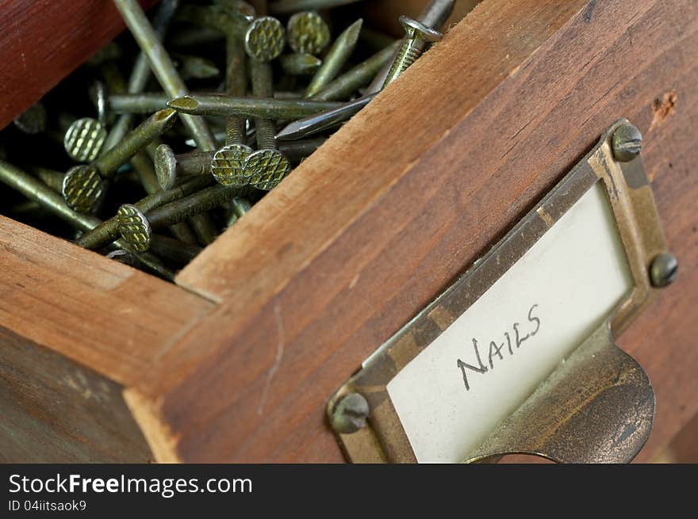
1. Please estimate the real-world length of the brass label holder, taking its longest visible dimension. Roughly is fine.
74 mm
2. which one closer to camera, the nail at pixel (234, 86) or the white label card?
the white label card
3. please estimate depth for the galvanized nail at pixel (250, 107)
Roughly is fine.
329 mm
